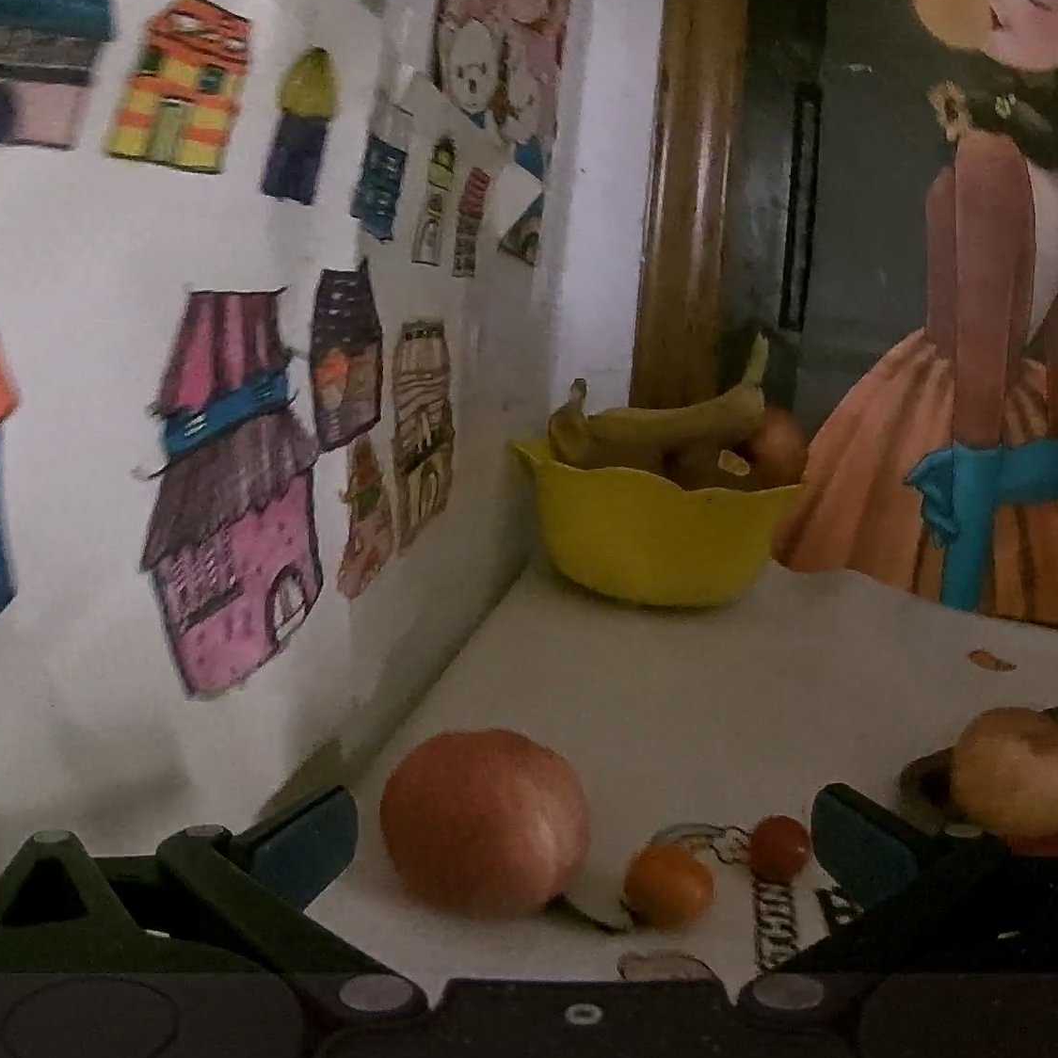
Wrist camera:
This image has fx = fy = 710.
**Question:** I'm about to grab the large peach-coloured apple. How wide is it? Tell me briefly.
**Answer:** Roughly 6.5 cm.

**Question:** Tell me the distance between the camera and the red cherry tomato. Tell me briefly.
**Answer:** The depth is 23.9 cm.

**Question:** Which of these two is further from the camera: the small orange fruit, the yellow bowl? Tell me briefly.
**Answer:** The yellow bowl, I'd say.

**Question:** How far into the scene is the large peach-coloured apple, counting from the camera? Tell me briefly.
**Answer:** Roughly 19.5 cm.

